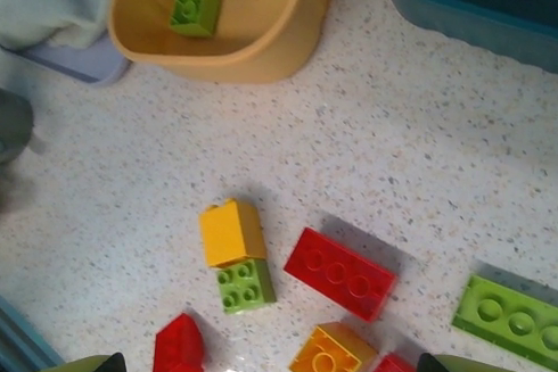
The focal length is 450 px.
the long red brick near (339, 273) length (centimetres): 6.4
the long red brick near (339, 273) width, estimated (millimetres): 31
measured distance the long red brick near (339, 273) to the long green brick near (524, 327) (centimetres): 10.1
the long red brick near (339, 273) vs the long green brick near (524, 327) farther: long red brick
